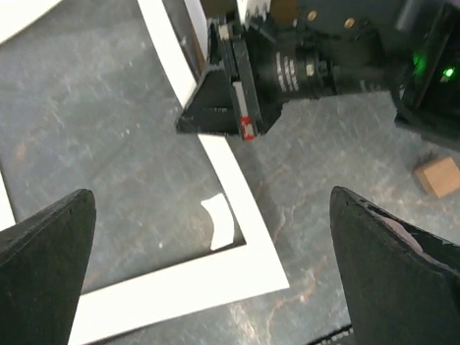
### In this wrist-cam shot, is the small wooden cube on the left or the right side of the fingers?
Right

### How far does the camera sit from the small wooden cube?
40.4 cm

